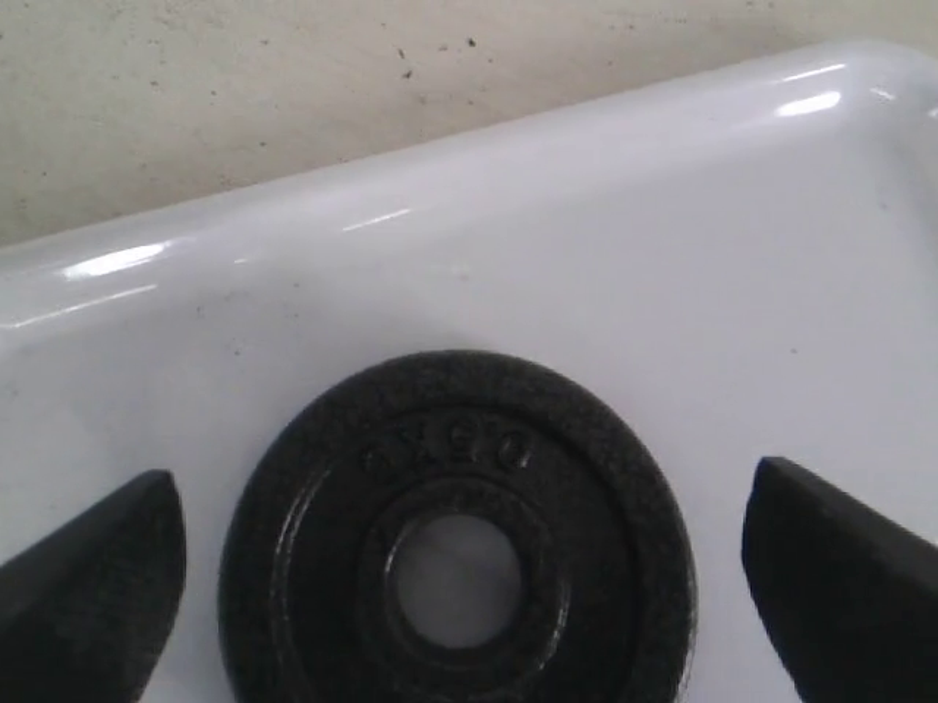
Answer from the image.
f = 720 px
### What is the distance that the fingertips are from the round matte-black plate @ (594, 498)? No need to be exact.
Close to 3 cm.

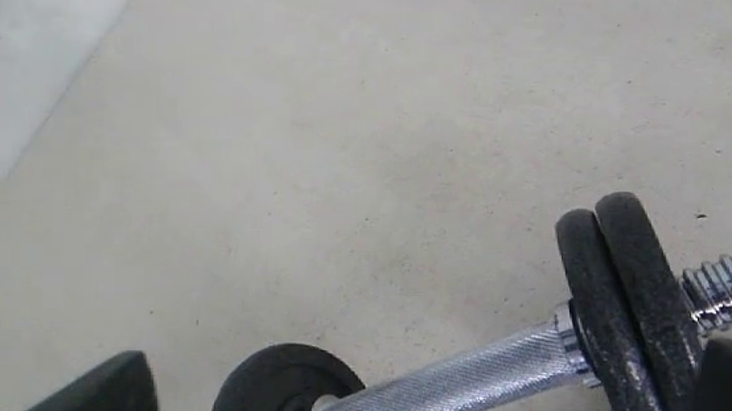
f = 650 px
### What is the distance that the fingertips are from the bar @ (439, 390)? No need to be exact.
Close to 9 cm.

